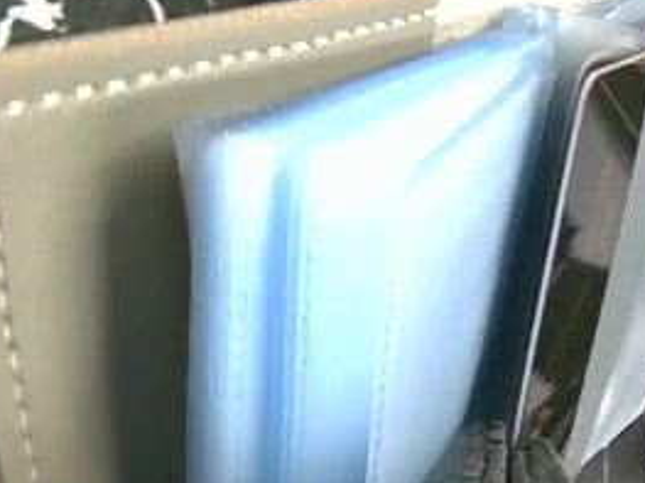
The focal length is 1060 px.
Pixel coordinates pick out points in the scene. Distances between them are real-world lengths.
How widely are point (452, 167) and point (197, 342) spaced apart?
3.3cm

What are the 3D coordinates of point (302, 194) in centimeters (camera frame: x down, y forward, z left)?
(-0.4, 9.1, 0.1)

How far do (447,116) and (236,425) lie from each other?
0.124ft

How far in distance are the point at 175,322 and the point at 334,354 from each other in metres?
0.02

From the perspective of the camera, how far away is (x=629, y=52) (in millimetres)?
134

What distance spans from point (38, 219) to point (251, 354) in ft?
0.07

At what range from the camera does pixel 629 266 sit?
16.8cm

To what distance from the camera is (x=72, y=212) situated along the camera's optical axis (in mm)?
94

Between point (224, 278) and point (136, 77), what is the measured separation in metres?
0.02

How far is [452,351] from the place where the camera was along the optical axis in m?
0.12

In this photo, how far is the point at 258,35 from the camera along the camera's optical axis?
0.10 m

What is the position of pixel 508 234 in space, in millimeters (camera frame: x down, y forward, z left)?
(-1, 131, -23)

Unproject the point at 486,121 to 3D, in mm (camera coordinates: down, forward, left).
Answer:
(-13, 114, -18)

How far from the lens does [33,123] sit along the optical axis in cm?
8.9

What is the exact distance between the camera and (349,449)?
10.8cm

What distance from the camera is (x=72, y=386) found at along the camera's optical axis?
0.10 meters

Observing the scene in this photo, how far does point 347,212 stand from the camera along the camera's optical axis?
96 millimetres
